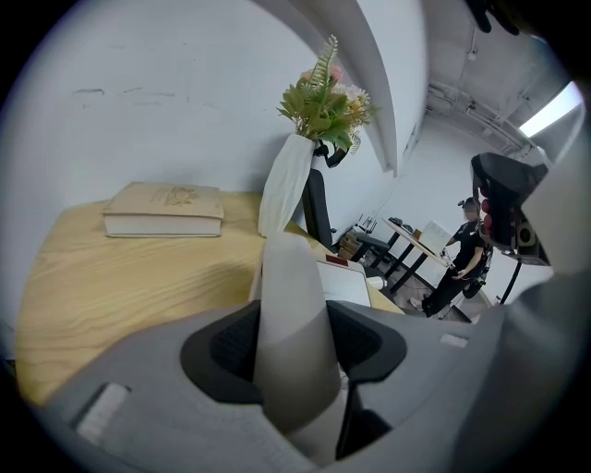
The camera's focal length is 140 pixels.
Operator: Could you figure out which of the handset at [294, 323] and the spot at [196, 256] is farther away? Answer in a sentence.
Robot: Ranking the handset at [294, 323] and the spot at [196, 256] by depth, the farther comes out as the spot at [196, 256].
Operator: how far away is the spot at [247, 268] from the camera in this shot
Answer in a sentence.
Robot: From where the picture was taken, the spot at [247, 268] is about 22.0 cm away.
Operator: Give me the depth of the spot at [348, 256]. Answer in a sentence.
Robot: Looking through the camera, the spot at [348, 256] is about 210.7 cm away.
Operator: Looking at this photo, what's the depth of the spot at [322, 260]? Answer in a sentence.
Robot: Seen from the camera, the spot at [322, 260] lies at a depth of 18.6 cm.
Operator: From the handset at [294, 323], how far is the spot at [196, 256]? Answer in a sentence.
Robot: distance from the handset at [294, 323] to the spot at [196, 256] is roughly 19.2 cm
Operator: Find the distance between the spot at [383, 233] and the camera. Answer in a sentence.
Robot: The range from the camera to the spot at [383, 233] is 290.0 cm.
